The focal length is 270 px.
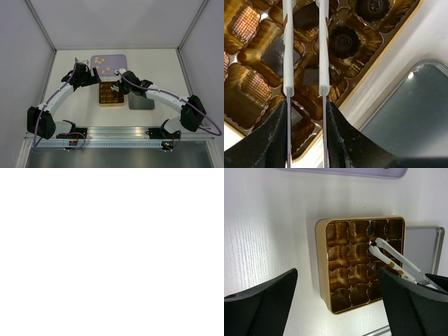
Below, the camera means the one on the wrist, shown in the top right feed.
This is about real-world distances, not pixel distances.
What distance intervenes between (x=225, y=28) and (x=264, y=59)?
0.154 ft

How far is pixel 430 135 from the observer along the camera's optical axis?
27.4 centimetres

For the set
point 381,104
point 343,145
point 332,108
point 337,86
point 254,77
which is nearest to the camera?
point 343,145

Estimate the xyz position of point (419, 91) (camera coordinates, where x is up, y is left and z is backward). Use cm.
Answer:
(-0.7, -7.8, -26.7)

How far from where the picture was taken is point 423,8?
25.7 centimetres

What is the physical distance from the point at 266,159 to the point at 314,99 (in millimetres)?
157

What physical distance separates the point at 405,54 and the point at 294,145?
0.13 meters

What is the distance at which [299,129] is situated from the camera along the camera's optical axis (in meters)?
0.23

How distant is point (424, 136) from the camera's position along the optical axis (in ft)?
0.90

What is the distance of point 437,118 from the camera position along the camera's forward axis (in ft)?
0.89

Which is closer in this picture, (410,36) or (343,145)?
(343,145)

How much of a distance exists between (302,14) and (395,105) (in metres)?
0.12

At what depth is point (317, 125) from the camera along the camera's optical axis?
0.22m

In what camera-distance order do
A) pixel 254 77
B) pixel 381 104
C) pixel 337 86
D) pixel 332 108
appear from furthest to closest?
pixel 381 104, pixel 254 77, pixel 337 86, pixel 332 108

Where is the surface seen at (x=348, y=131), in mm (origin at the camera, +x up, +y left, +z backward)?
(-18, -4, -105)

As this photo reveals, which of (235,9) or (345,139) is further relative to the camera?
(235,9)

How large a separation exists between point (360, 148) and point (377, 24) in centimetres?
16.1

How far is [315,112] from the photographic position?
0.23m

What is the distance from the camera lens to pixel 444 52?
26.3 cm

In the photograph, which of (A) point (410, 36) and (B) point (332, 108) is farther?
(A) point (410, 36)

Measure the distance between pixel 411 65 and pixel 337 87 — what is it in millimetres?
86

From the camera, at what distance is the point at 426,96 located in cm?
26.8

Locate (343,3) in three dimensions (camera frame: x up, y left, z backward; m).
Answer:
(0.067, -0.006, -0.225)
